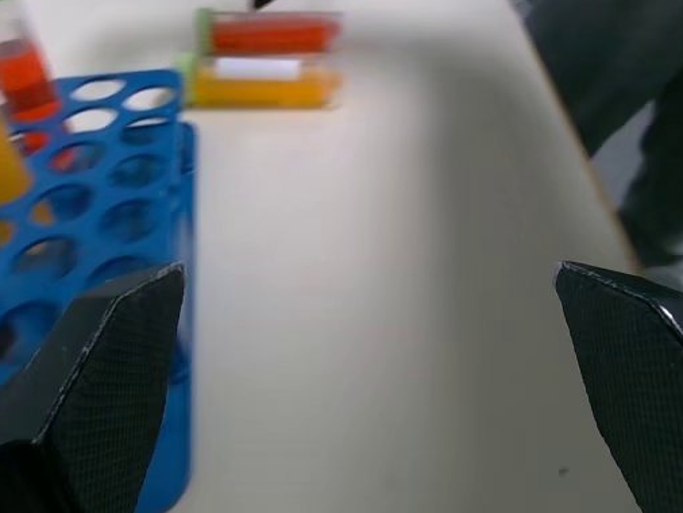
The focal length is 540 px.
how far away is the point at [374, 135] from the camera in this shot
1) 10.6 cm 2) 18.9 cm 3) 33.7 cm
3)
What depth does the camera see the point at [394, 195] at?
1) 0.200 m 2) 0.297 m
2)
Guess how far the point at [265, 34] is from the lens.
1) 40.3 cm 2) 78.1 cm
1)
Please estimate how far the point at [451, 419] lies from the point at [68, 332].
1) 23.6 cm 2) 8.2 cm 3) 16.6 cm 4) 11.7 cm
3)
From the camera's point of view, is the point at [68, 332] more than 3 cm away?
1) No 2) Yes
2)
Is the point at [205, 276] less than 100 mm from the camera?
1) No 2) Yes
1)
